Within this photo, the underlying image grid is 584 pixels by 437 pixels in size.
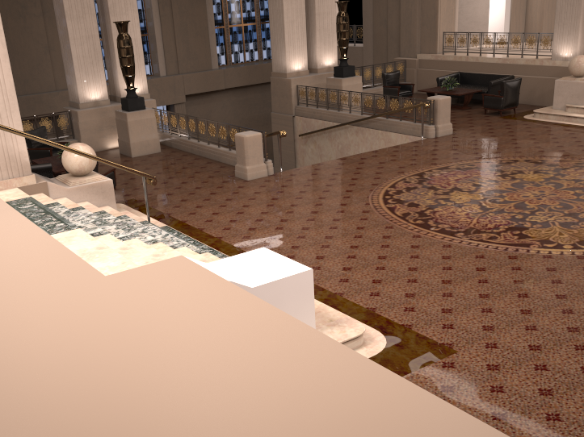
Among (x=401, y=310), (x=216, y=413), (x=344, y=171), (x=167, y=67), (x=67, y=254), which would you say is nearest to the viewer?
(x=216, y=413)

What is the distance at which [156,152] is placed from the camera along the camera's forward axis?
52.4 ft

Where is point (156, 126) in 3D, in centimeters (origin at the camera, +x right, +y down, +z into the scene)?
(-300, -201, 1587)

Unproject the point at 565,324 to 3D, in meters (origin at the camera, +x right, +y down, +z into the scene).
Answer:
(2.67, 1.04, 6.99)

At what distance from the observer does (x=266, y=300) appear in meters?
6.32

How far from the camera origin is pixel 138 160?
50.5 ft

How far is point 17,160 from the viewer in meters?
9.54

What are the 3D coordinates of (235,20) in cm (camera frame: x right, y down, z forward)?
(-207, -714, 2657)

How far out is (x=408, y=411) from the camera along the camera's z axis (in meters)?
3.96

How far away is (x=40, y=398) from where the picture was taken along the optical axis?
168 inches

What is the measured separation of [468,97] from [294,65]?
15.2ft

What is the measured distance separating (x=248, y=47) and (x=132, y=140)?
12547mm

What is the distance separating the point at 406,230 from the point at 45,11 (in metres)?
16.4

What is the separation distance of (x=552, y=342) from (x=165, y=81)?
64.9 feet

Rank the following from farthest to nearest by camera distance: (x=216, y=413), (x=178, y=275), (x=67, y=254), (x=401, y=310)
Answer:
(x=401, y=310) → (x=67, y=254) → (x=178, y=275) → (x=216, y=413)

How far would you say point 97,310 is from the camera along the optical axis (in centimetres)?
553

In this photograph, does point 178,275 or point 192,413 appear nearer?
point 192,413

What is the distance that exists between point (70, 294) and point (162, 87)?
19341 mm

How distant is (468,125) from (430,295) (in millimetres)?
9787

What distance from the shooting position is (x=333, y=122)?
59.9 ft

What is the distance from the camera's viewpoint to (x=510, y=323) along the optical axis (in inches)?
278

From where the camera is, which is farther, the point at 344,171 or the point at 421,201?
the point at 344,171

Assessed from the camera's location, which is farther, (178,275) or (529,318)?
(529,318)
